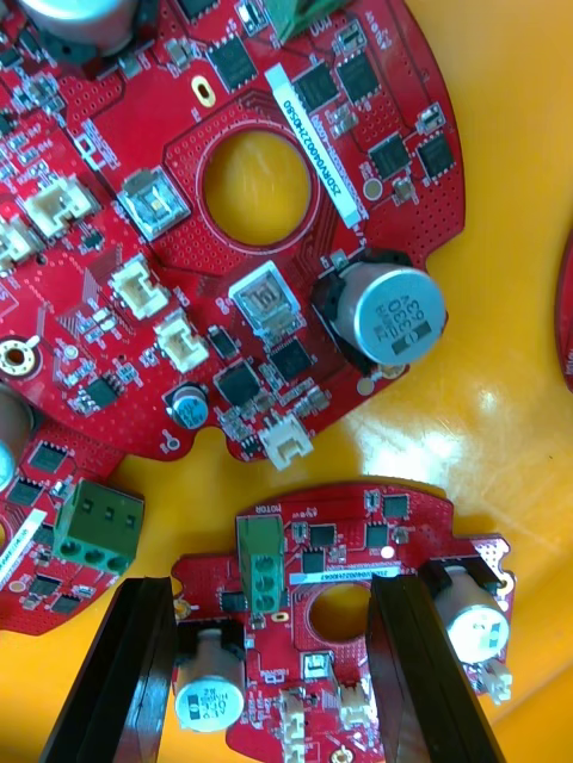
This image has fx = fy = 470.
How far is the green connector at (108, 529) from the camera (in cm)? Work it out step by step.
Physical size ≈ 1.7 cm
Edges: (58, 516), (138, 538)
Size in the image = √((138 − 58)² + (538 − 516)²) = 83 px
Distance = focal length × physical size ÷ size in the image = 470 × 1.7 ÷ 83 = 9.6 cm
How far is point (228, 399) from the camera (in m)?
0.085
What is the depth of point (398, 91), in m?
0.078
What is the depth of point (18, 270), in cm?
7.4
